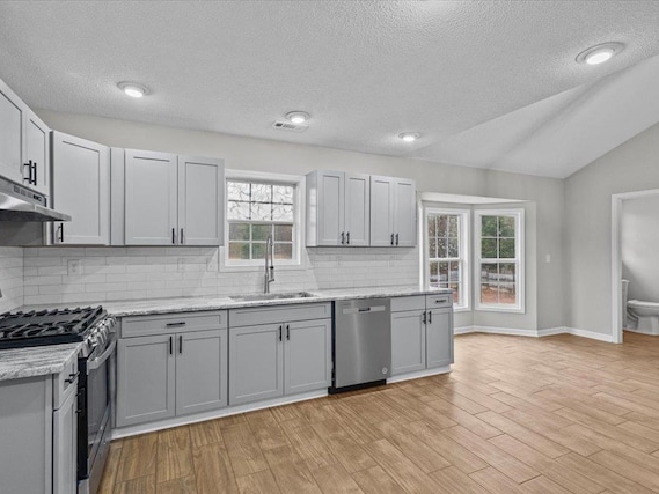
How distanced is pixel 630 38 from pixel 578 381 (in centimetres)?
318

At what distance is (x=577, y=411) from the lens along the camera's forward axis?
3.12 meters

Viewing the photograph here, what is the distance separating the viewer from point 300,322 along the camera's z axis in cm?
327

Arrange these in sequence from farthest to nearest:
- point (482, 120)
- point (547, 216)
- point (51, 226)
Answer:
point (547, 216), point (482, 120), point (51, 226)

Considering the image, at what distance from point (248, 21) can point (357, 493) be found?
267 centimetres

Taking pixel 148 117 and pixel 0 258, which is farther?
pixel 148 117

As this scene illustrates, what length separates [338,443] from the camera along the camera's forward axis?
2583 millimetres

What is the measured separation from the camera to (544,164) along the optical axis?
5.54 metres

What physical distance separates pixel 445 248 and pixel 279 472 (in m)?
4.39

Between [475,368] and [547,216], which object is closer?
[475,368]

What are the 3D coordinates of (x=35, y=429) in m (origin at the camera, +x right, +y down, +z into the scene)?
(-1.21, 0.75, 1.45)

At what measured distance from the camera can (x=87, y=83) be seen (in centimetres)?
259

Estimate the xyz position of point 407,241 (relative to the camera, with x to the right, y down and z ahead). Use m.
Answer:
(0.92, -0.07, 4.38)

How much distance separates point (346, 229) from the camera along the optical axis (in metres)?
3.99

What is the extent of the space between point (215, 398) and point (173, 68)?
8.10 feet

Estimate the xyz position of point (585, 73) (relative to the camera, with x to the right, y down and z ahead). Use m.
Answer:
(1.78, -1.21, 2.59)

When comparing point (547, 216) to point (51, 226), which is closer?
point (51, 226)

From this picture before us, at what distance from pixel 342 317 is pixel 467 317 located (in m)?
3.25

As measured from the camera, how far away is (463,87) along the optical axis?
279cm

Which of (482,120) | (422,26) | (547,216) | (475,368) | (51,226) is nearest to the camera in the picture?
(422,26)

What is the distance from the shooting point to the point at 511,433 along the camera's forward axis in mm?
2734

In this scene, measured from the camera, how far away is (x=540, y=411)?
10.2 feet

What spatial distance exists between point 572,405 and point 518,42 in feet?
9.76
